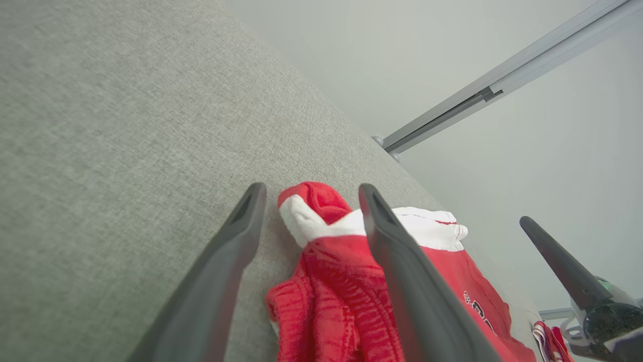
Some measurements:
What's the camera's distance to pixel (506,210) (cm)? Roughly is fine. The camera is separated from pixel (506,210) by 72 cm.
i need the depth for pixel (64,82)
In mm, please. The depth of pixel (64,82) is 111 mm.
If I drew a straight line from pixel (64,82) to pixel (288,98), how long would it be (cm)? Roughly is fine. Pixel (64,82) and pixel (288,98) sit about 15 cm from each other.
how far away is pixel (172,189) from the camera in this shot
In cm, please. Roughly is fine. Pixel (172,189) has a depth from the camera of 12 cm.
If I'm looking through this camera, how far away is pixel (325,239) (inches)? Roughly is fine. In camera coordinates, pixel (325,239) has a depth of 4 in.
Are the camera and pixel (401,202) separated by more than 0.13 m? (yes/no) yes
